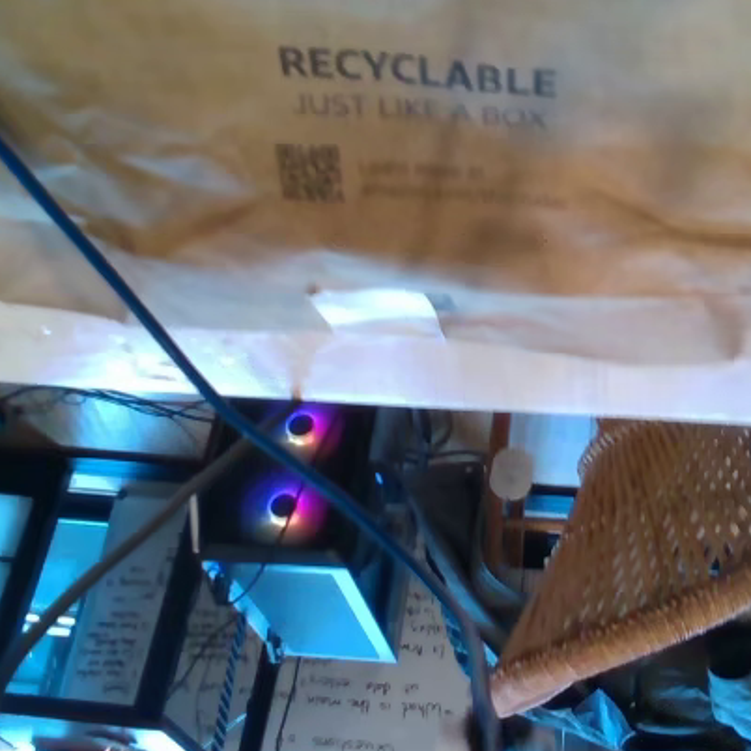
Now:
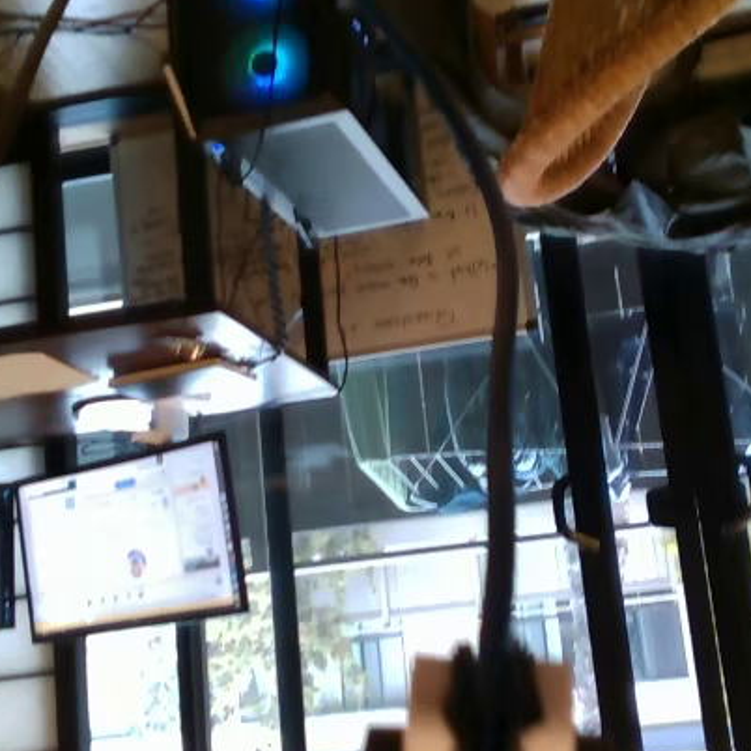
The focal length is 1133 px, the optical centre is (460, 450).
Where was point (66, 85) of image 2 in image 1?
[95, 440]
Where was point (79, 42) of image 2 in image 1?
[121, 411]
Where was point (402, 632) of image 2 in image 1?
out of view
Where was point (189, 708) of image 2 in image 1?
out of view
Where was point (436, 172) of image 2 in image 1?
[414, 606]
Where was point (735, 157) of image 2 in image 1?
[699, 693]
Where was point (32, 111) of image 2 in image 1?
[54, 453]
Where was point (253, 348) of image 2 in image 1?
out of view
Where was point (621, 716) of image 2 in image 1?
out of view
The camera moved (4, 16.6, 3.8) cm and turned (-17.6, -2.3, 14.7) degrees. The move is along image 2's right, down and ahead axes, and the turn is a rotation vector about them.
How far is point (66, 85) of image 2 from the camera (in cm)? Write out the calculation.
In image 1: (95, 440)
Lens distortion: small
Corrected for the turn = (95, 440) rotated by (17.6, 2.3, -14.7) degrees = (96, 178)
Parallax in y = 178 - 85 = 93 px
Pixels from centre = 178 - 450 = -272 px
Depth = (focal length * move down - pixels from centre * move ahead) / parallax = (1133 * 16.6 - (-272) * 3.8) / 93 = (18807.8 - (-1033.6)) / 93 = 19841.4 / 93 = 213.3 cm
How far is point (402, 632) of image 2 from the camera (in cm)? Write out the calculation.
In image 1: out of view, so can't triangulate
Depth by eye ~ 277.0 cm
